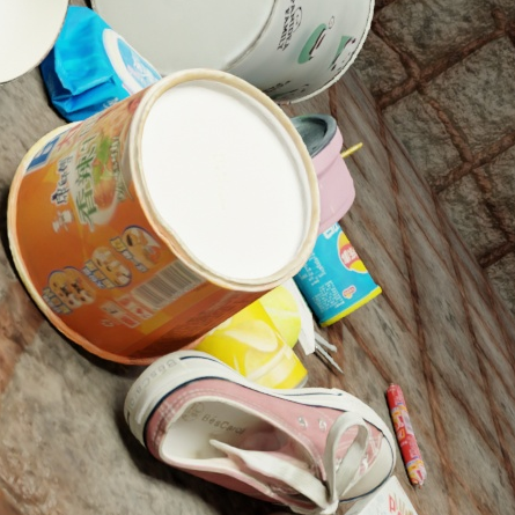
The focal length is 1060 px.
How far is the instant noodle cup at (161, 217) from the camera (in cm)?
58.3
